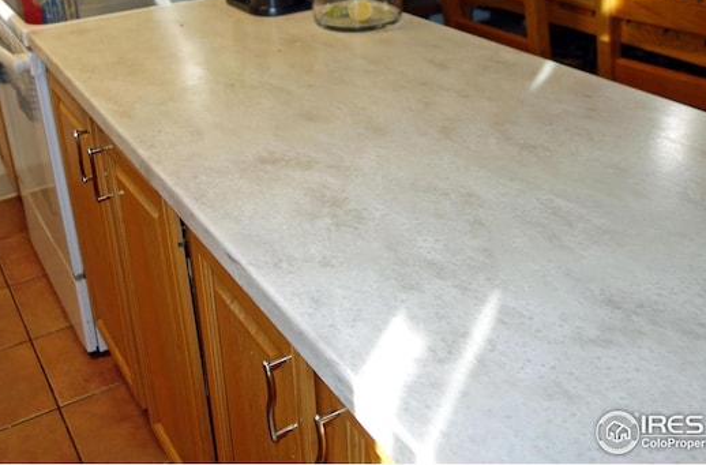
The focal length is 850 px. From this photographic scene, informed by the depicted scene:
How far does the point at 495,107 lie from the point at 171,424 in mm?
867

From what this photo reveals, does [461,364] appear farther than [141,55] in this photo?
No

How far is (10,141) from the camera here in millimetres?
2489

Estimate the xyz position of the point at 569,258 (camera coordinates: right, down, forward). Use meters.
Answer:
(0.23, 0.03, 0.89)

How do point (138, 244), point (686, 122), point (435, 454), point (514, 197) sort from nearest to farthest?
point (435, 454)
point (514, 197)
point (686, 122)
point (138, 244)

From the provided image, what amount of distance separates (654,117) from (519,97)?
207mm

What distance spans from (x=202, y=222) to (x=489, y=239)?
1.12 feet

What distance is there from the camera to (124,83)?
1477 mm

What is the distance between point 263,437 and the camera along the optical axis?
1.11m

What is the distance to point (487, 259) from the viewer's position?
899mm

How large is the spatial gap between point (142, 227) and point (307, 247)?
55cm

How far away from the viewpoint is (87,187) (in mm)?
1739

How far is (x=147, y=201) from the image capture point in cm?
132

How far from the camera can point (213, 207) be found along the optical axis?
3.41ft

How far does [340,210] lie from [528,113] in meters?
0.41

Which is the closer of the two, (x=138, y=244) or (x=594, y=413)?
(x=594, y=413)

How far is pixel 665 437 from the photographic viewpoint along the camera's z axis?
67 cm

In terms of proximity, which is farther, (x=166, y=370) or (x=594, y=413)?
(x=166, y=370)

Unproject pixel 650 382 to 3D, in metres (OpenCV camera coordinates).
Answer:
(0.25, 0.13, 0.72)

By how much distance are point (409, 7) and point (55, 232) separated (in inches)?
57.4

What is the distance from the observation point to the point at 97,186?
1604mm

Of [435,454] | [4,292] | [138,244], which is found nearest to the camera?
[435,454]

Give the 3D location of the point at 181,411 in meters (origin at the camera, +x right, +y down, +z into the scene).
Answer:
(-0.31, 0.32, 1.50)
